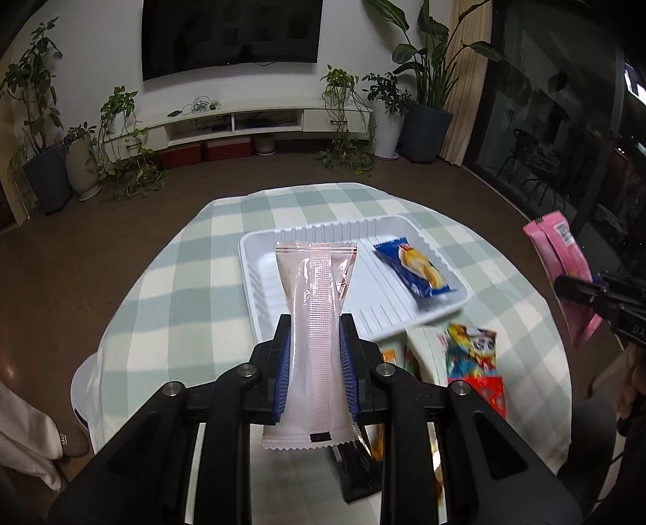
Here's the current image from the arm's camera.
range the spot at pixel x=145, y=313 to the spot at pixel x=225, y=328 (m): 0.11
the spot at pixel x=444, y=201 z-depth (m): 1.55
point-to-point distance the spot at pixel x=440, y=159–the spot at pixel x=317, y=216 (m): 2.40
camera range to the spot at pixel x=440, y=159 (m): 2.21
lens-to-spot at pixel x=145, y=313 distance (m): 0.25
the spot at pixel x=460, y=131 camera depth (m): 1.87
